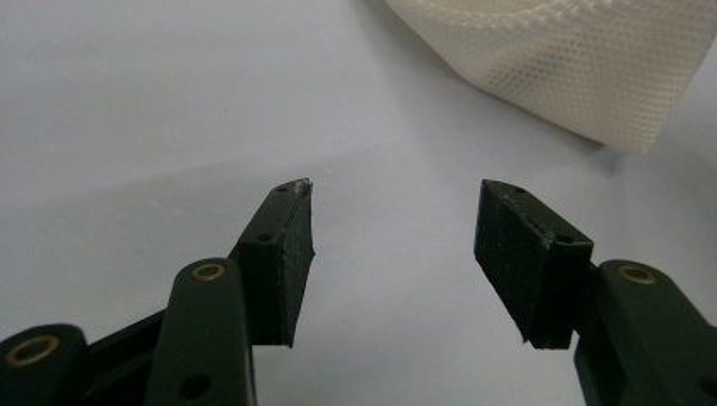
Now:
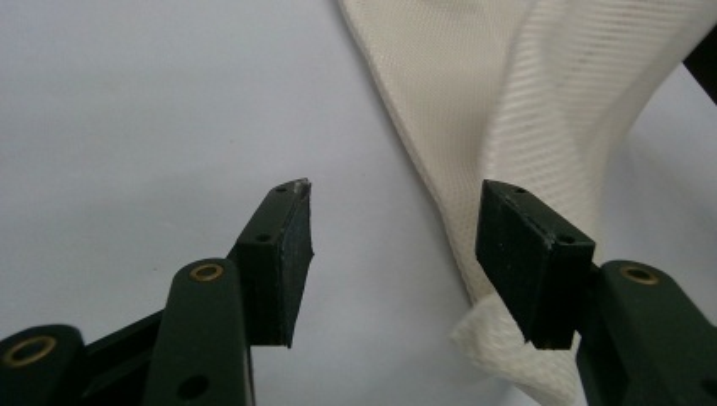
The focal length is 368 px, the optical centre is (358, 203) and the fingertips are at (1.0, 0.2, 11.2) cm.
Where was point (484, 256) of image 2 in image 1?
[485, 255]
